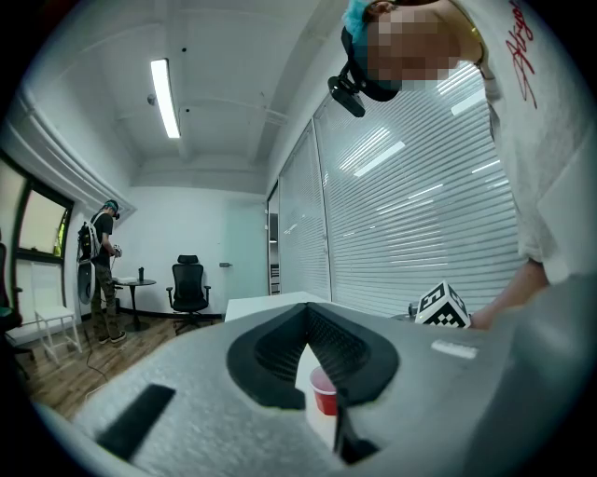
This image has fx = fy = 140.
Q: Compute the depth of pixel (189,274) in camera coordinates. Answer in metres. Number only.
A: 1.96
Q: In this picture, how far from the camera is pixel (263,170)? Answer in metres. Number only.
A: 3.18
Q: Find the depth of pixel (251,131). Answer in metres. Number only.
A: 2.29
Q: For pixel (419,134) and pixel (354,149), whose distance to the camera is larger?
A: pixel (354,149)
Q: Checking: how far is pixel (295,156) from my camera right now? Answer in metres. Number only.
A: 1.58
Q: What's the range from the camera to pixel (267,272)? Answer in metres. Number only.
A: 2.69
Q: how far between pixel (251,131) and pixel (189,274)
Answer in metres. Number only.
A: 2.86
